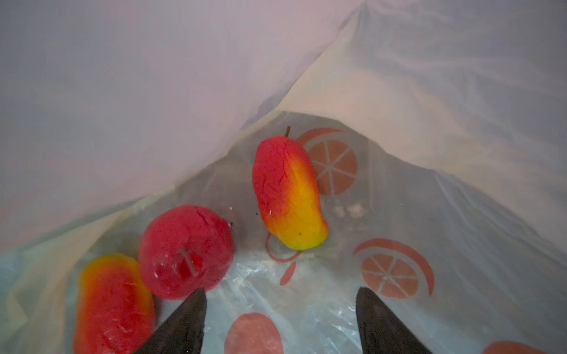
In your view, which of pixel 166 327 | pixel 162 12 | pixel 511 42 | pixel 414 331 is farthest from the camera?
pixel 162 12

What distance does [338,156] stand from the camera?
17.5 cm

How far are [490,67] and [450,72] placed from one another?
0.031 meters

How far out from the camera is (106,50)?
24.0 cm

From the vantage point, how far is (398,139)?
0.557 ft

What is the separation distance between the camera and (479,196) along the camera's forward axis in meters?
0.148

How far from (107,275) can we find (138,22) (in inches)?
10.09

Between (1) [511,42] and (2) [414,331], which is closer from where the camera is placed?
(2) [414,331]

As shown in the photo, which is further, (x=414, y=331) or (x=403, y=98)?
(x=403, y=98)

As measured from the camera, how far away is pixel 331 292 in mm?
149

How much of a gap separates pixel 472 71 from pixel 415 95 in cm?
5.1

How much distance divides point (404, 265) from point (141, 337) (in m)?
0.198

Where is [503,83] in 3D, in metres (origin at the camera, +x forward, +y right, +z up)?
(0.167, 0.187, 0.077)

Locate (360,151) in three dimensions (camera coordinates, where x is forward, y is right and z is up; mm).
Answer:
(173, 70, 24)

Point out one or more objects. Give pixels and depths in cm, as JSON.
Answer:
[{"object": "round red bumpy toy fruit", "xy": [183, 251], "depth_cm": 13.4}, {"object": "long red-yellow fruit", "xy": [288, 196], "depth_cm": 13.7}]

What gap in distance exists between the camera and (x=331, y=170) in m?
0.173

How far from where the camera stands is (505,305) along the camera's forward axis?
130mm

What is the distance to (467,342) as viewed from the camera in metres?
0.128
